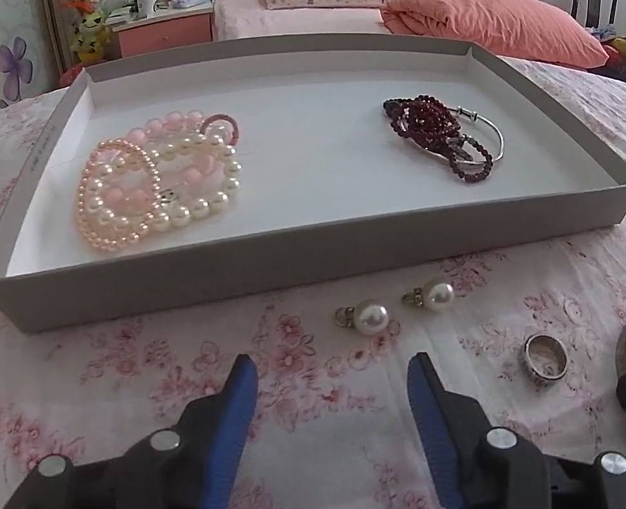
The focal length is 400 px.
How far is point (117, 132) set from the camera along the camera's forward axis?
236 millimetres

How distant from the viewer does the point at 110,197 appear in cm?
17.1

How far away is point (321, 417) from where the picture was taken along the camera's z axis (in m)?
0.12

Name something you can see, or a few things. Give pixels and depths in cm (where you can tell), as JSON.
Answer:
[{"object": "grey tray", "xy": [271, 270], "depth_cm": 14.4}, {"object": "pink nightstand", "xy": [164, 31], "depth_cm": 153.0}, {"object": "orange pillow", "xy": [497, 24], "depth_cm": 96.4}, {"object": "silver ring", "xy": [545, 360]}]

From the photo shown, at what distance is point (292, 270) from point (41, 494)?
0.11 m

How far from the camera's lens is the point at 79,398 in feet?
0.40

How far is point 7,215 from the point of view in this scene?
0.14m

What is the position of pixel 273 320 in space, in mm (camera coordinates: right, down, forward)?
(-15, 25, 148)

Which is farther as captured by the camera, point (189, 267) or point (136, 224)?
point (136, 224)

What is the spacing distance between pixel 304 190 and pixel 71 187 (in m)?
0.14

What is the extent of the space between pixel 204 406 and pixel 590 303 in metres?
0.17

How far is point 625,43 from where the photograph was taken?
1.46 metres

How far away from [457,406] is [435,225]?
7.7 centimetres

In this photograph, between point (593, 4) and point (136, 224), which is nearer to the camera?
point (136, 224)

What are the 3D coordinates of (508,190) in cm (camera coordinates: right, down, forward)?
(11.1, -3.7, 20.6)

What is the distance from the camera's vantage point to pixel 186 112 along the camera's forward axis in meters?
0.25

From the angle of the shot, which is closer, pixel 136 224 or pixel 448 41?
pixel 136 224

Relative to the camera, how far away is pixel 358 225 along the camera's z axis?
13.6 centimetres
